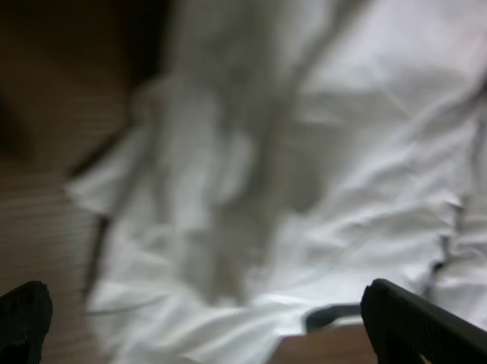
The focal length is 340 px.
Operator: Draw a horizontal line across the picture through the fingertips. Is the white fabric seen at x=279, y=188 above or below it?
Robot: The white fabric seen at x=279, y=188 appears above the fingertips in the picture.
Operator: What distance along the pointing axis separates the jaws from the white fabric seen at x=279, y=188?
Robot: It's 2.9 cm.
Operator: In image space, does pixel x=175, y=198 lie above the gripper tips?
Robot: Yes.
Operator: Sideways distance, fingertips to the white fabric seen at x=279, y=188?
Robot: From here, 2.5 cm right.
